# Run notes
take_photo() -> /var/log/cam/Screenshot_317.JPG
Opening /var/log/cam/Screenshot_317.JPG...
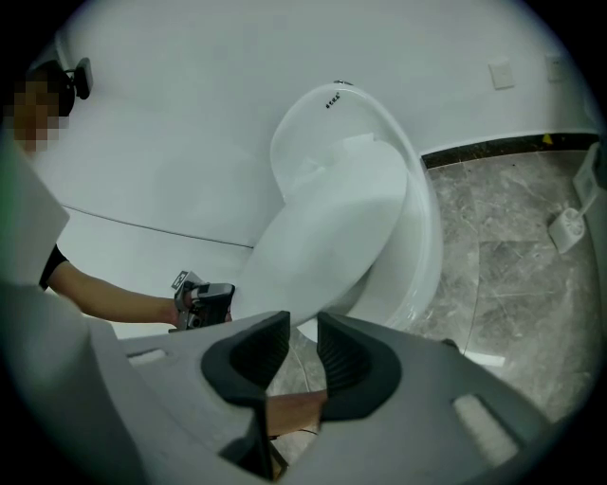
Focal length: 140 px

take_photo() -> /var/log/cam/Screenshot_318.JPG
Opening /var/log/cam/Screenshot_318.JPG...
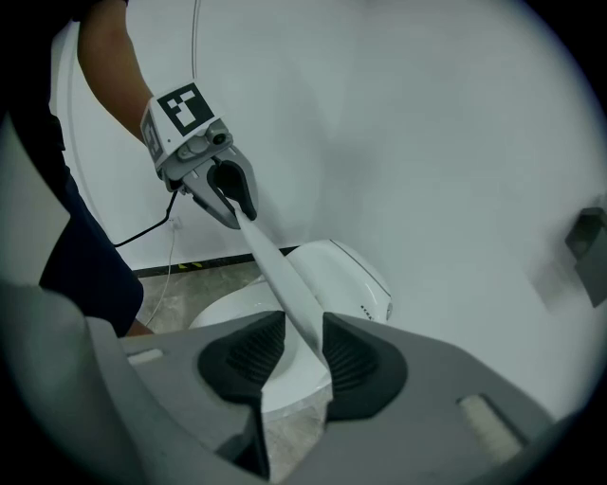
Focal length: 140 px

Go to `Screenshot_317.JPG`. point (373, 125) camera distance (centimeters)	26.0
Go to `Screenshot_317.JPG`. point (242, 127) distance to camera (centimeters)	65.0
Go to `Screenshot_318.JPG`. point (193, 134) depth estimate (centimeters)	11.4
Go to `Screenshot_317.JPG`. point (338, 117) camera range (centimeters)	29.1
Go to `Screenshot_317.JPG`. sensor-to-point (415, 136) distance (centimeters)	45.2
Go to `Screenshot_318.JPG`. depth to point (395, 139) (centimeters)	45.0
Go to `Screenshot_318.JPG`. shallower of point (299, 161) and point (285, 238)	point (299, 161)
